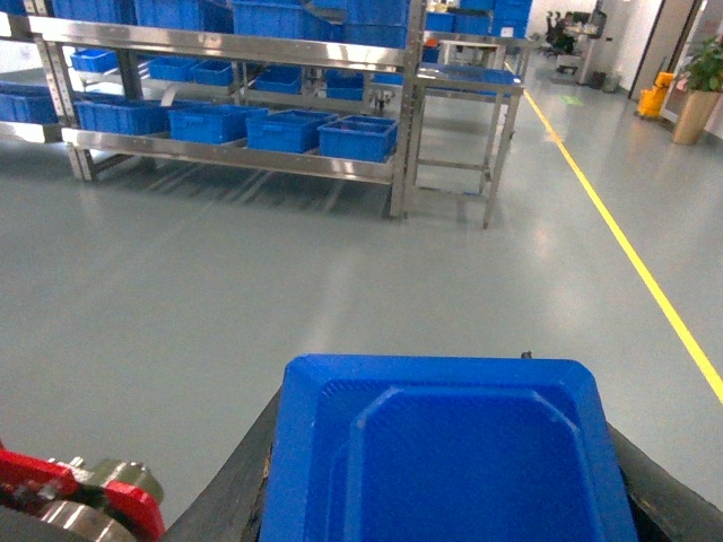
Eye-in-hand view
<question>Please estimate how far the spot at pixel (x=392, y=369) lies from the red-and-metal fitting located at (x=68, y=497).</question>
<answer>They're about 42.6 centimetres apart.</answer>
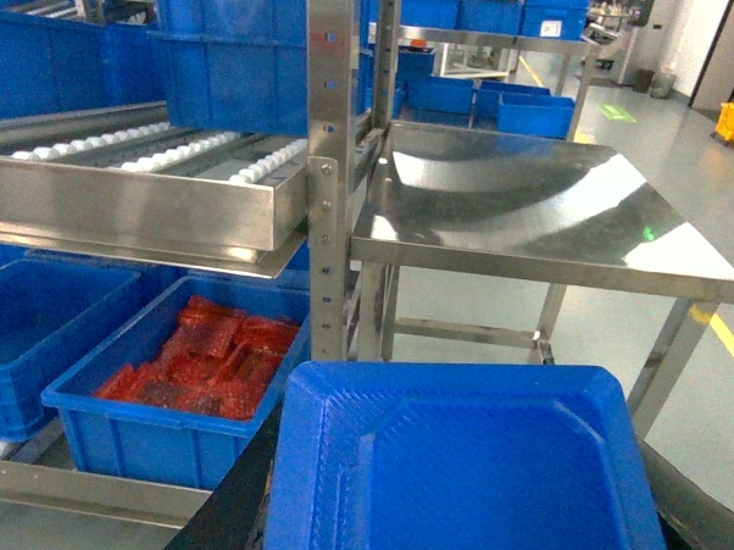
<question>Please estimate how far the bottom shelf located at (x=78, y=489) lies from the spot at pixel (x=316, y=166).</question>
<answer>They're about 67.9 centimetres apart.</answer>
